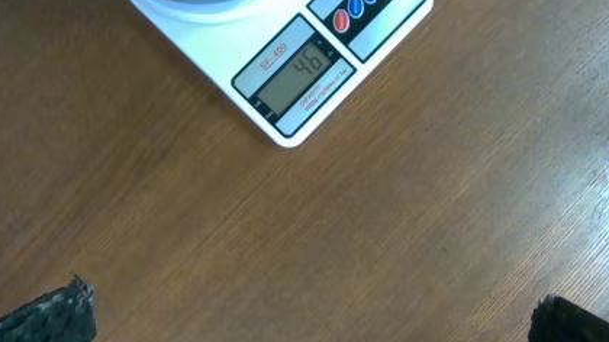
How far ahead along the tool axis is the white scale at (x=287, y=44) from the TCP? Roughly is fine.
25 cm
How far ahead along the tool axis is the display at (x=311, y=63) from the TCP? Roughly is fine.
24 cm
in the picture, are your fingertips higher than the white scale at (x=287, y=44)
no
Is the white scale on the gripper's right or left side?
left
